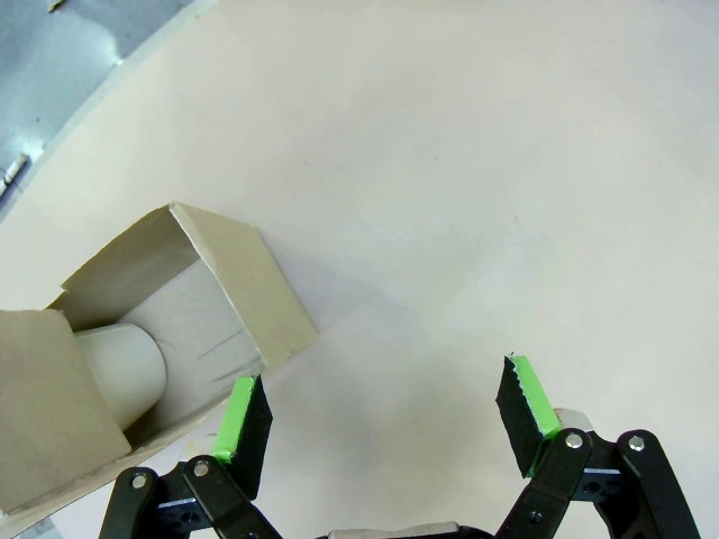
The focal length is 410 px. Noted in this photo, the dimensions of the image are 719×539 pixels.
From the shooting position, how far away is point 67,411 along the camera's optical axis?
0.450ft

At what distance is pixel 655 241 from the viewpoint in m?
0.215

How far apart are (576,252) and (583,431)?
0.522 feet

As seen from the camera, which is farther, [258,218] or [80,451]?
[258,218]

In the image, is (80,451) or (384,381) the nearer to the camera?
(80,451)

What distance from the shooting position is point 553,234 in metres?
0.225

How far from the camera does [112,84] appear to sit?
10.85 inches

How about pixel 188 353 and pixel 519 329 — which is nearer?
pixel 519 329

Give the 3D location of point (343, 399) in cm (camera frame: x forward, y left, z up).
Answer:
(23.7, 1.0, -7.4)

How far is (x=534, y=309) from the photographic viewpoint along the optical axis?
224 mm

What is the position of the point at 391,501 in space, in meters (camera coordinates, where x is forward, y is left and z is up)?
(0.229, -0.020, -0.142)

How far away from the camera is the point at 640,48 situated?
0.719 ft

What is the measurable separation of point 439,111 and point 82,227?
0.279 meters

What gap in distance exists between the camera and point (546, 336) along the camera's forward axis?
22.2cm

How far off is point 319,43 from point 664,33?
276 mm

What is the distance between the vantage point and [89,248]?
0.268 m

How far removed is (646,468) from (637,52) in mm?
293

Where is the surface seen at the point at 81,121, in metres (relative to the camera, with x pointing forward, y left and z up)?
(0.279, 0.242, 0.134)

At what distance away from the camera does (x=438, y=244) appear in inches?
9.22

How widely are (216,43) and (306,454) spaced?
11.82 inches

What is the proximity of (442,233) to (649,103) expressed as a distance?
185mm

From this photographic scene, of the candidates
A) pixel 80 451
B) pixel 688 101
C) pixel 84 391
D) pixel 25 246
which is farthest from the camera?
pixel 25 246

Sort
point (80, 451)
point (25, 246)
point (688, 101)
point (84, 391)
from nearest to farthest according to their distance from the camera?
1. point (80, 451)
2. point (84, 391)
3. point (688, 101)
4. point (25, 246)
